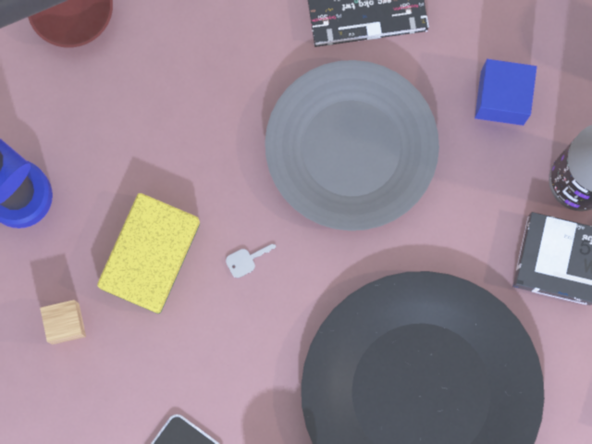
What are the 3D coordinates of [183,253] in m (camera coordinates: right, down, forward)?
(-0.118, 0.034, 1.610)

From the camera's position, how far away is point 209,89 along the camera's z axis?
166.6 centimetres

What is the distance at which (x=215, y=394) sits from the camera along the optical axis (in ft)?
5.298

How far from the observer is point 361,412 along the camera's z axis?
160.9cm

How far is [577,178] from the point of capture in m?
1.527

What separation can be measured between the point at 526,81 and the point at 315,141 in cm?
23.3

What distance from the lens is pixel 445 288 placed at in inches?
63.64

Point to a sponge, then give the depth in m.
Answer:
(149, 252), 1.609 m

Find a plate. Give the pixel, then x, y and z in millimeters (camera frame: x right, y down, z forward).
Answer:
[351,145], at (60, -82, 1653)

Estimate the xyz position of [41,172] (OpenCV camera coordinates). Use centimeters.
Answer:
(-26.9, -5.2, 161.8)

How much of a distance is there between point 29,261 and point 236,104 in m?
0.279

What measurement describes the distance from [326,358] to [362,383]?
0.155 ft

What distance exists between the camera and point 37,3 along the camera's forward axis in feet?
3.588

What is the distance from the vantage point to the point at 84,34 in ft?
5.471

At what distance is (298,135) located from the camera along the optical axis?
1.652 metres

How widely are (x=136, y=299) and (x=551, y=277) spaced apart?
43.6cm
